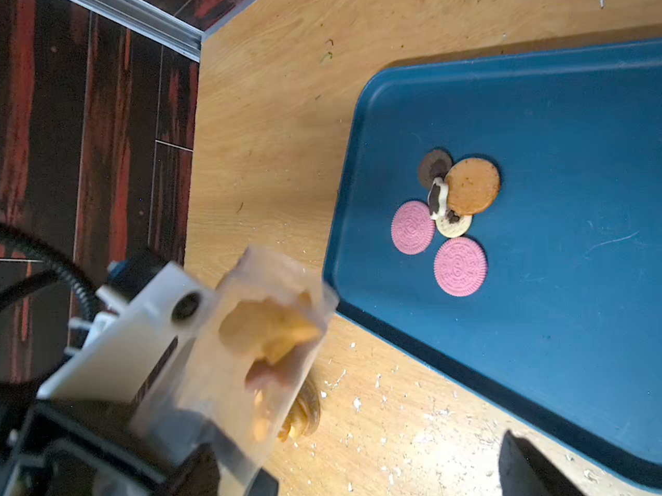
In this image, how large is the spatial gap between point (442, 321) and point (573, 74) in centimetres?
18.0

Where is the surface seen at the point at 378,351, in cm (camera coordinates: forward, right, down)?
(32.2, 4.6, 9.1)

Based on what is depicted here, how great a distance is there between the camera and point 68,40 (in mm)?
618

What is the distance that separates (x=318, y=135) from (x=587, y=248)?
0.953ft

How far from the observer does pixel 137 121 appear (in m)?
0.690

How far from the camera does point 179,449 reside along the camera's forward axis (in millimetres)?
141

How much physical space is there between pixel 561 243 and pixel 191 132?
2.390ft

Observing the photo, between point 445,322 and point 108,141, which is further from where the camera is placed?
point 108,141

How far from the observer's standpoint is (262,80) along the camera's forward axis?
1.655 feet

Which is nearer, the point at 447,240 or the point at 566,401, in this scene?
the point at 566,401

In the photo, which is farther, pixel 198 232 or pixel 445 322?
pixel 198 232

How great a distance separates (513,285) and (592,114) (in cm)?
11.0

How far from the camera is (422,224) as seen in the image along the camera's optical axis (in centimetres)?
29.0

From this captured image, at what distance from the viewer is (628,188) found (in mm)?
191

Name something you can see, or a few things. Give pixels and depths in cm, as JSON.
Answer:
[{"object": "blue tray", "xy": [659, 303], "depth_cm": 17.7}]

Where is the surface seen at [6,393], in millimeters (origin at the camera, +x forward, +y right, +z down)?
(148, -129, 55)

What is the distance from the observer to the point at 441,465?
0.267 meters

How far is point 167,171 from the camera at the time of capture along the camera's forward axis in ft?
2.396
